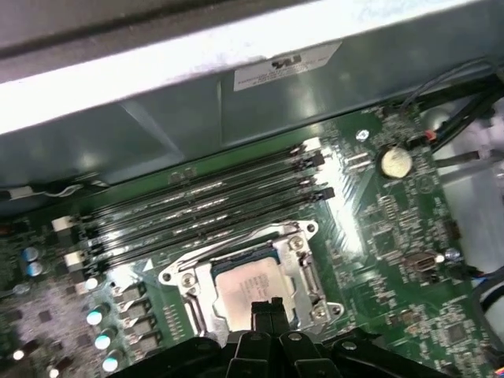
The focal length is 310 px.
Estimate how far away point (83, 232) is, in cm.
17.5
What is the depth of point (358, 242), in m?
0.20
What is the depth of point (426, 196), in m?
0.21
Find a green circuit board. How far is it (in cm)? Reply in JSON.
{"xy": [379, 224], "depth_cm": 20.4}
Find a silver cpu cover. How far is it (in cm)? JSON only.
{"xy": [224, 276], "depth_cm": 18.6}
